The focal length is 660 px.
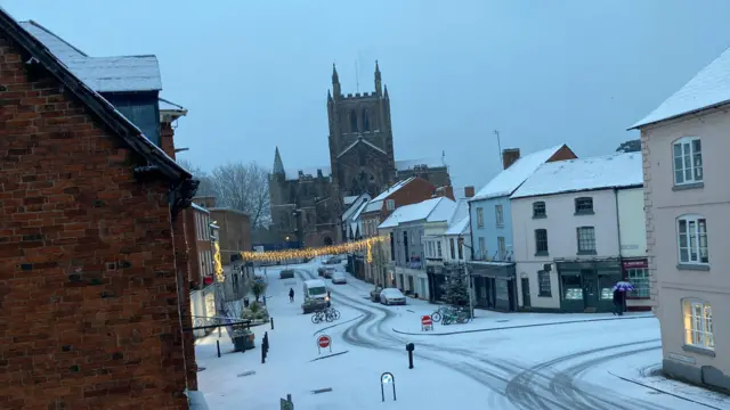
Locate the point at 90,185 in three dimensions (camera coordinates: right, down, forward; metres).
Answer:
(-3.07, -0.22, 7.38)

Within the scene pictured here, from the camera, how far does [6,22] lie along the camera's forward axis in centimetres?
705

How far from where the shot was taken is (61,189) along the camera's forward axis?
7309mm

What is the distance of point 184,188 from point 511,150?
137 feet

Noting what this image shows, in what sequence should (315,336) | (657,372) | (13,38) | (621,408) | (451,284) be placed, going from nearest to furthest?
(13,38) < (621,408) < (657,372) < (315,336) < (451,284)

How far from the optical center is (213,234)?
45.2 meters

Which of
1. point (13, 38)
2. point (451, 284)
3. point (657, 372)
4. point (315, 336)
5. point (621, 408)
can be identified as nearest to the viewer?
point (13, 38)

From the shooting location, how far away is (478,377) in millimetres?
23156

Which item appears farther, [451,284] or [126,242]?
[451,284]

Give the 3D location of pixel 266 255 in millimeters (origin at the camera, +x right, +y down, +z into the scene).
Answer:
(-8612, 4430, 57500)

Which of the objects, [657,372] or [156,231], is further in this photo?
[657,372]

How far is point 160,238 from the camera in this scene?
755 cm

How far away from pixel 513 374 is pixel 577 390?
308 centimetres

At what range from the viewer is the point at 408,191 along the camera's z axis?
7019 cm

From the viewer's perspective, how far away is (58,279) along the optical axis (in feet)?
24.1

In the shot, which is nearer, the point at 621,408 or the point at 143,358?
the point at 143,358

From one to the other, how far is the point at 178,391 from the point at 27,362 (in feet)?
5.46

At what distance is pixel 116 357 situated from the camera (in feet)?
24.5

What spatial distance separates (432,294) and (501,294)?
11068 mm

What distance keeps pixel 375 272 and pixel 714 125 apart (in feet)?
178

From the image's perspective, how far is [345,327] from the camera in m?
39.4

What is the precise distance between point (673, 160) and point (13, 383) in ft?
61.7

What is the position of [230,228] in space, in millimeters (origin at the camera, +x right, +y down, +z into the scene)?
(-11984, 2091, 58906)
